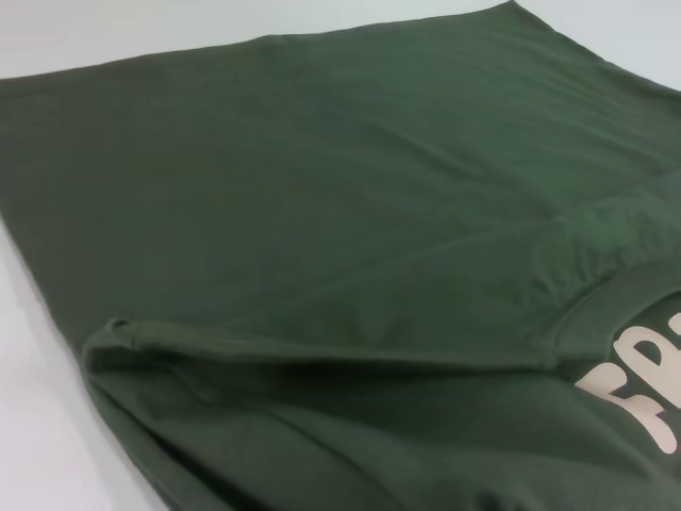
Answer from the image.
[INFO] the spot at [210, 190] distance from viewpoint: 34.7 centimeters
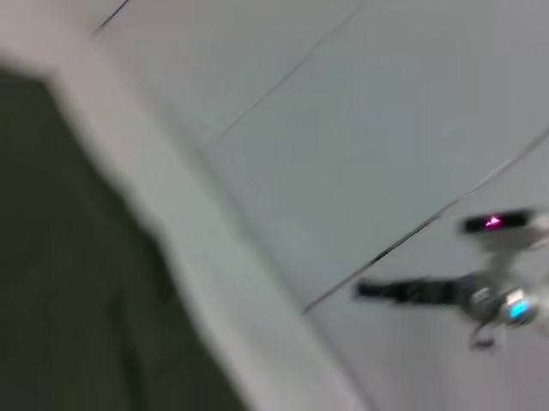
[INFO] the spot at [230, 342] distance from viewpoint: 60.7 centimeters
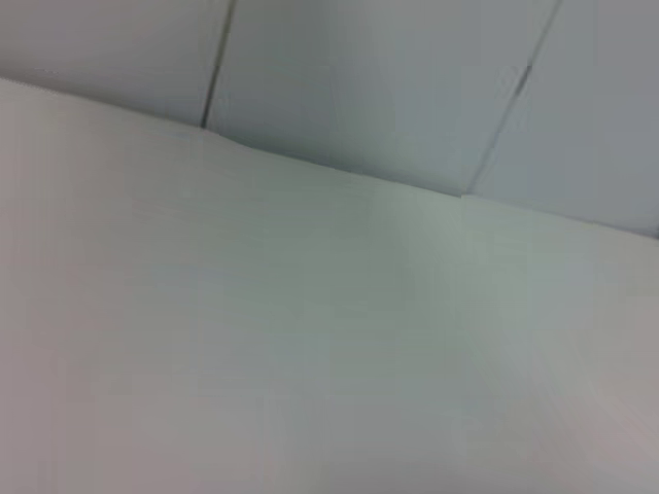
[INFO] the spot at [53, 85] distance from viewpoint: 64.5 centimeters
